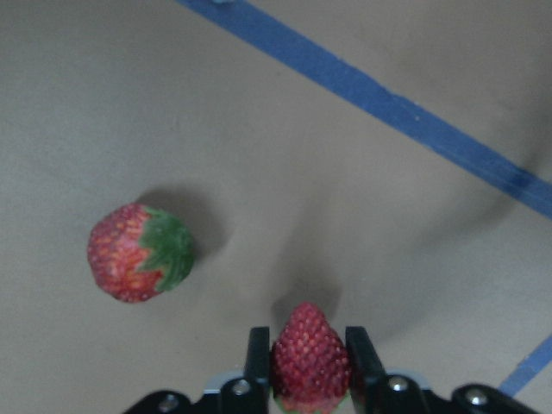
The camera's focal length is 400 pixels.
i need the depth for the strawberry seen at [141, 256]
121 mm
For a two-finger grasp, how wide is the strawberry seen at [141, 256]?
31 mm
